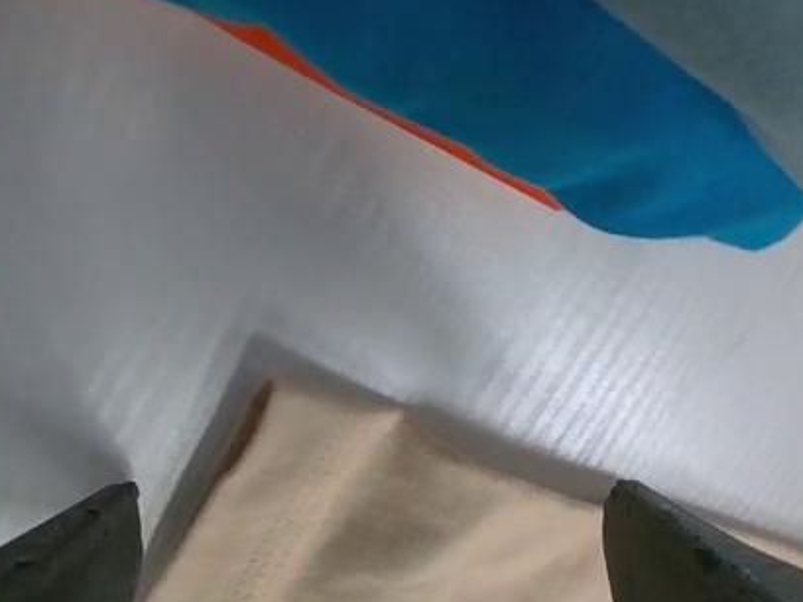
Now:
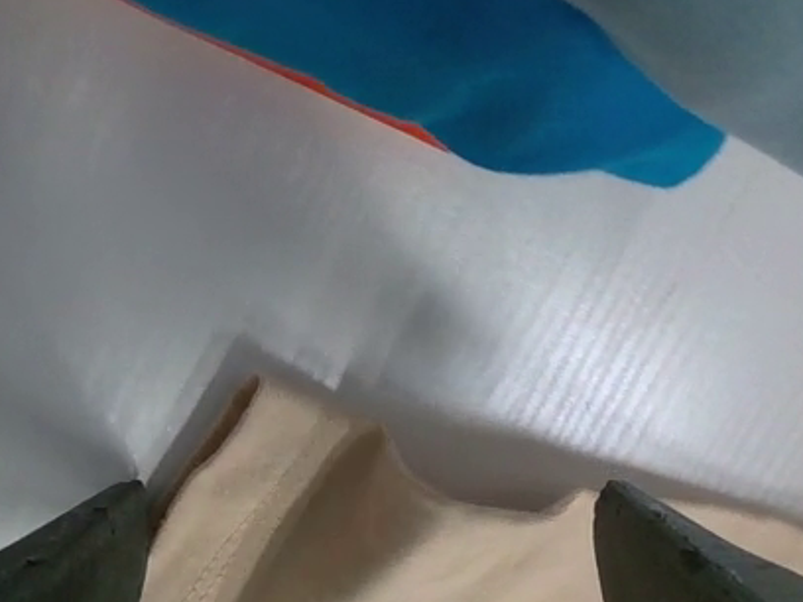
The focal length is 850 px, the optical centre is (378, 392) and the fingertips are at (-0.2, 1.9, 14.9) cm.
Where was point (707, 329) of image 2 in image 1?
[764, 378]
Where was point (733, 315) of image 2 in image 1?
[791, 366]
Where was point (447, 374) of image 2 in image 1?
[474, 391]
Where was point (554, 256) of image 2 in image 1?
[600, 292]
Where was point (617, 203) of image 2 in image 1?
[697, 257]
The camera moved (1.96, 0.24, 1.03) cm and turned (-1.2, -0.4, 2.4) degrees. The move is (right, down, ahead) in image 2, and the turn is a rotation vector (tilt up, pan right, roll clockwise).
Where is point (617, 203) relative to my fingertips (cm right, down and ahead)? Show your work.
Match in image 1: (697, 257)
Lens distortion: small
Corrected for the turn = (697, 257) rotated by (1.2, 0.4, -2.4) degrees = (699, 225)
Disparity in x = 699 − 617 = 82 px
Pixels from centre = 699 − 378 = 321 px
Depth = (focal length × move right − pixels from centre × move ahead) / disparity = (850 × 1.96 − 321 × 1.03) / 82 = (1666 − 330.63) / 82 = 1335.37 / 82 = 16.3 cm
Right of the camera = (x − centre x) × depth / focal length = (617 − 378) × 16.3 / 850 = 4.6 cm
Down from the camera = (y − centre y) × depth / focal length = (203 − 392) × 16.3 / 850 = -3.6 cm
From the fingertips = (right, down, depth) − fingertips = (4.6, -3.6, 16.3) − (-0.2, 1.9, 14.9) = (4.8, -5.5, 1.4) cm
Would closing now pinch that exact spot? no
